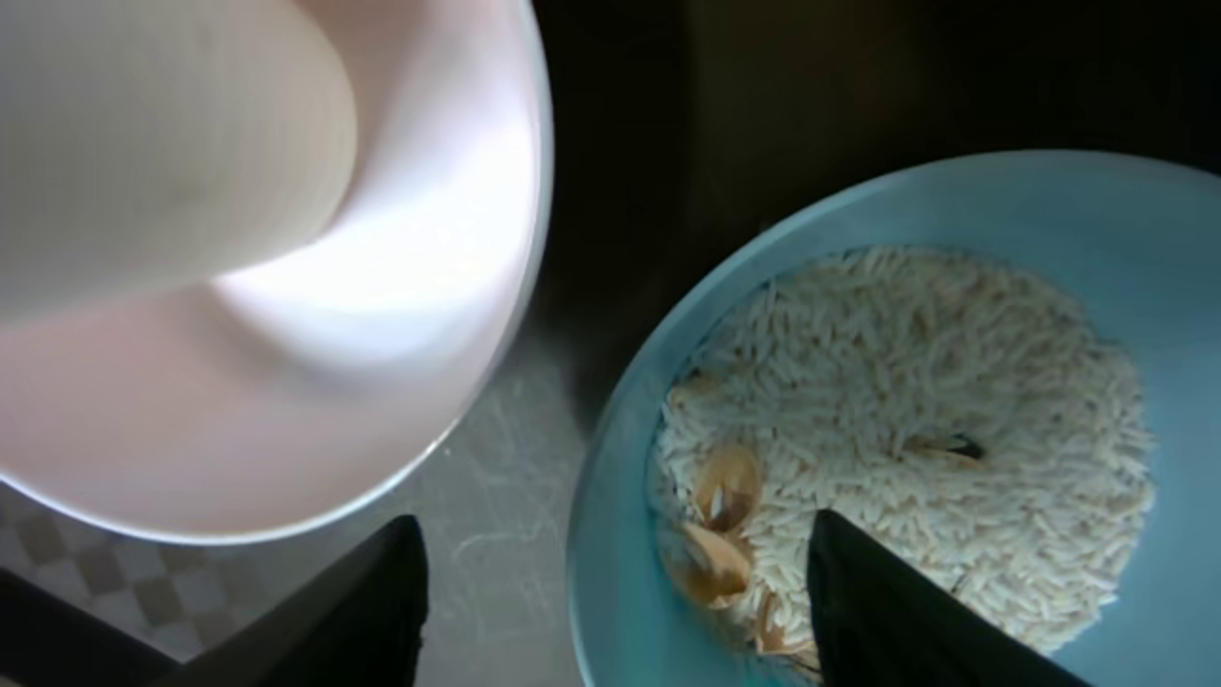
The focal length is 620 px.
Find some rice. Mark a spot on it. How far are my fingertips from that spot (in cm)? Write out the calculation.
Where the fingertips would meet: at (603, 568), depth ~ 9.5 cm
Rice: at (905, 346), depth ~ 12.8 cm
Forward = object depth - fingertip depth = 12.8 - 9.5 = 3.3 cm
Right of the fingertips ~ 6.2 cm
Down from the fingertips ~ -3.4 cm
Total distance = sqrt(forward**2 + right**2 + down**2) = sqrt(3.3**2 + 6.2**2 + (-3.4)**2) = 7.8 cm
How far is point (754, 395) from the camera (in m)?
0.13
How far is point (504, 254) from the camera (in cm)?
13.4
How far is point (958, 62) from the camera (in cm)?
11.9
